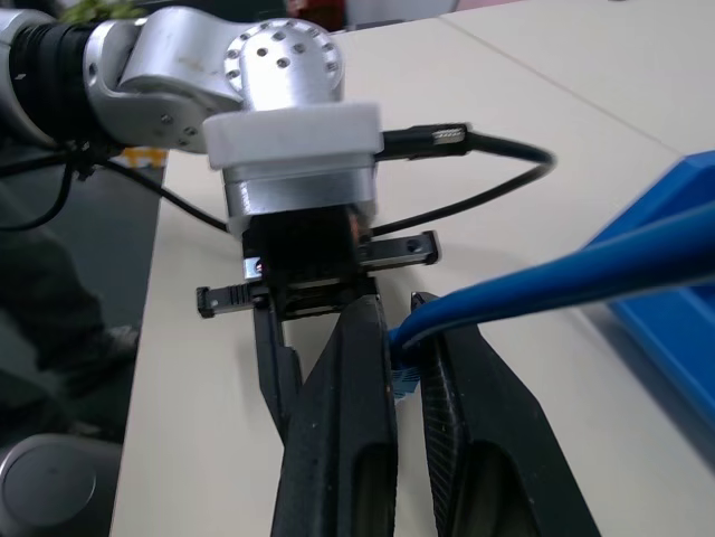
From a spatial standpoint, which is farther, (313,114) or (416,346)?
(313,114)

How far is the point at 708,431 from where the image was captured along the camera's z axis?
169mm

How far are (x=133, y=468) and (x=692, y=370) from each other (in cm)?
21.7

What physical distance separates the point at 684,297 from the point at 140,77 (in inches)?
9.08

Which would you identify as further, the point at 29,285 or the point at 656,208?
the point at 29,285

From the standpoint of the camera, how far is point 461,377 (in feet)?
0.221

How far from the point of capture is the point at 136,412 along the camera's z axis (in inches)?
7.90

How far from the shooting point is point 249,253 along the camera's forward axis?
0.535 feet

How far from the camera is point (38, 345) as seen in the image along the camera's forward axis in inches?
35.13

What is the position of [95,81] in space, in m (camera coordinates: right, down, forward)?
(-0.111, -0.082, 0.191)

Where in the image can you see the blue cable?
[404,360]

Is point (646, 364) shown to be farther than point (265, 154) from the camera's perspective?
Yes

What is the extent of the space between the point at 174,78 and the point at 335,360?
15.6cm

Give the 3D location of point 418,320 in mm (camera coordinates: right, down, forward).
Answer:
(11, 9, 74)

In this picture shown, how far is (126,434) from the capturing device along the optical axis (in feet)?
0.634

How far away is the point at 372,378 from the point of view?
6.7 centimetres

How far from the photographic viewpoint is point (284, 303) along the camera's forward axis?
0.556 ft
